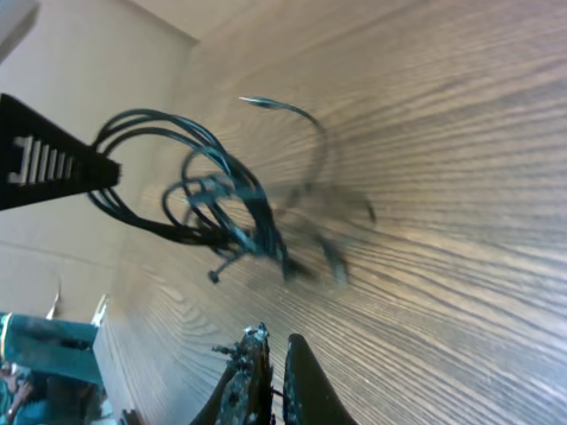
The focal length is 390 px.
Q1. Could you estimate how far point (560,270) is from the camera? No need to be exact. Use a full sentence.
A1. The depth of point (560,270) is 20 centimetres.

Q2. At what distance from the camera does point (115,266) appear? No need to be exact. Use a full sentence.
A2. The distance between the lens and point (115,266) is 97 centimetres.

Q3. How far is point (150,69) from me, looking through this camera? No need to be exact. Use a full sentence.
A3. Measured from the camera, point (150,69) is 97 centimetres away.

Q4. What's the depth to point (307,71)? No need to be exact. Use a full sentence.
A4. The estimated depth of point (307,71) from the camera is 48 centimetres.

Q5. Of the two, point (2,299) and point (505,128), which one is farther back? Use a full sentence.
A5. Between point (2,299) and point (505,128), the greater distance from the camera belongs to point (2,299).

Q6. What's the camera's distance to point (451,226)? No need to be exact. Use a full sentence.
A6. The distance between the lens and point (451,226) is 26 centimetres.

